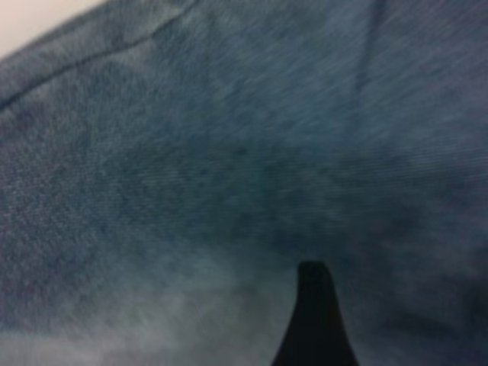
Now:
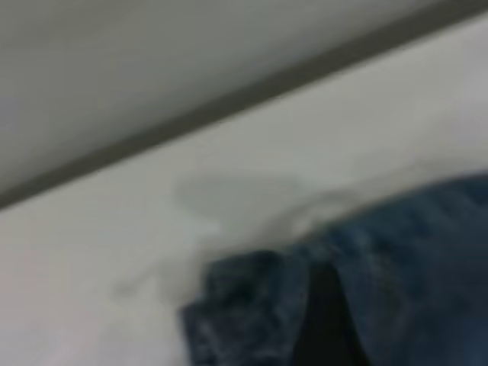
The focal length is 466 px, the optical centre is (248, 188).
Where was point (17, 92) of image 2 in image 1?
out of view
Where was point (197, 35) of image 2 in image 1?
out of view
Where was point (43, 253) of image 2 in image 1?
out of view
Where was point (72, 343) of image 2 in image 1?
out of view
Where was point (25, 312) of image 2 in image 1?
out of view
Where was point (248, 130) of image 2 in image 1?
out of view
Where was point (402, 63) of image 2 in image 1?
out of view
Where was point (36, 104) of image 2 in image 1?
out of view
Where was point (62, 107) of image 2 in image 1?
out of view
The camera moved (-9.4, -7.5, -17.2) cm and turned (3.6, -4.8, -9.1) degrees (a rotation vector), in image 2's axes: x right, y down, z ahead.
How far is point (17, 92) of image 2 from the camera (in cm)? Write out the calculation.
In image 1: out of view, so can't triangulate
Depth by eye ≈ 31.7 cm
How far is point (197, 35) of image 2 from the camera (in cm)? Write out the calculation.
In image 1: out of view, so can't triangulate
Depth by eye ≈ 33.4 cm
